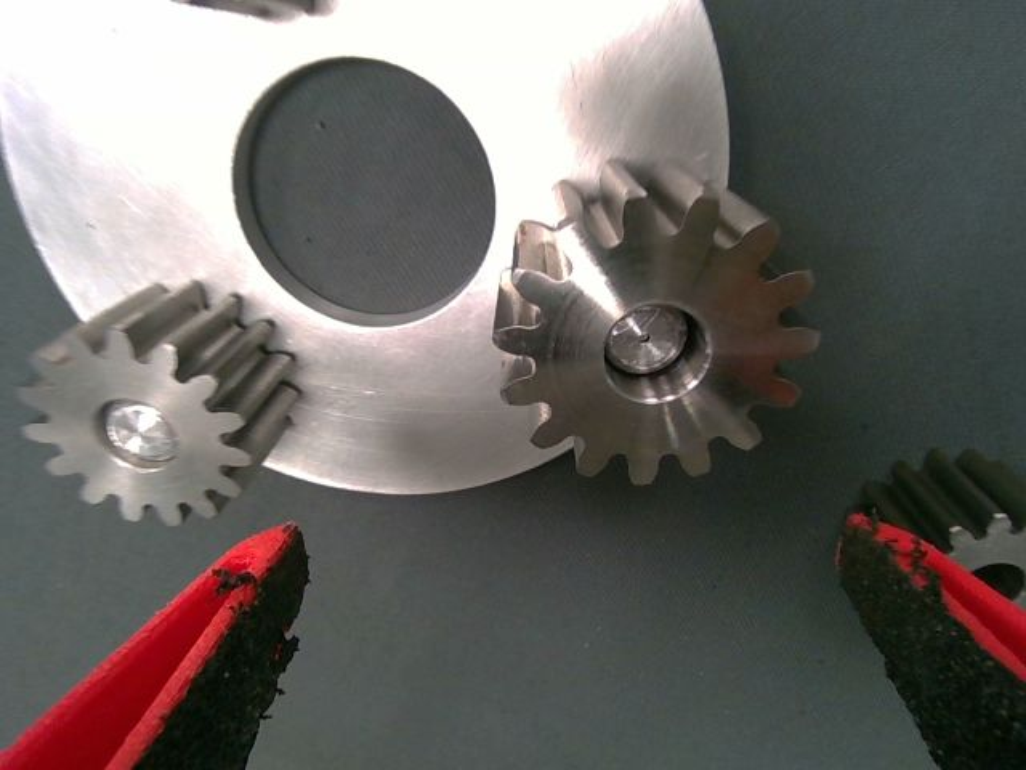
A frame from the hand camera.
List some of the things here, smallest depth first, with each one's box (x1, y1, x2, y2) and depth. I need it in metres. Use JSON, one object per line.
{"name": "silver metal gear", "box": [494, 162, 819, 484], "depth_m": 0.099}
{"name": "silver metal gear", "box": [21, 282, 298, 525], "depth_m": 0.106}
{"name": "round metal plate", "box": [0, 0, 728, 494], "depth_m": 0.110}
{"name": "silver metal gear", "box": [864, 449, 1026, 608], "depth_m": 0.134}

